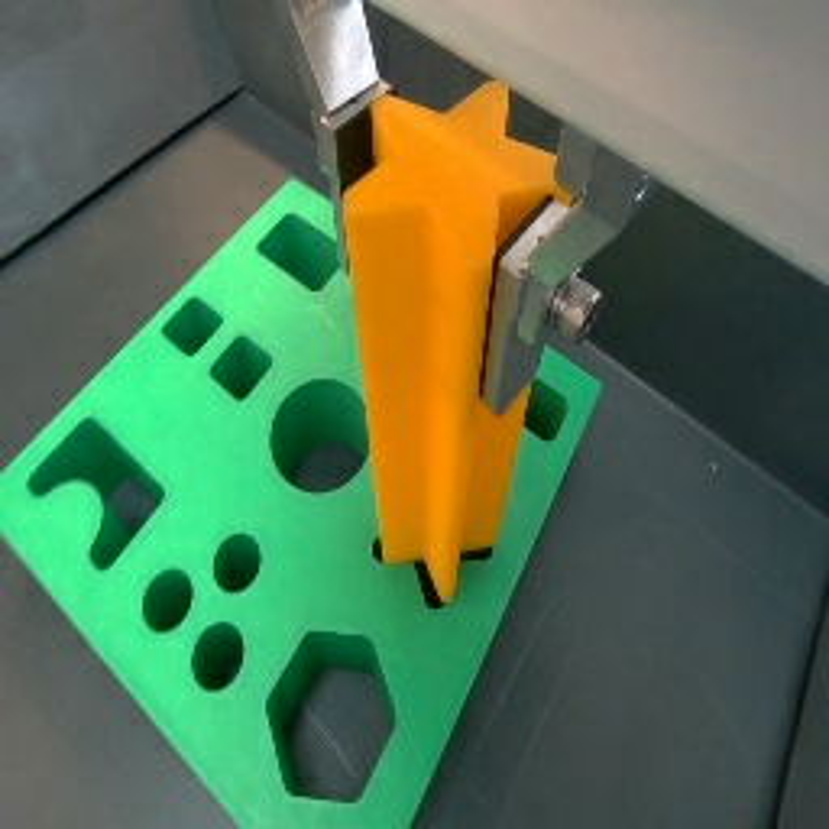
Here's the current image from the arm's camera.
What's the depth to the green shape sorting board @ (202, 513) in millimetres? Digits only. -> 241
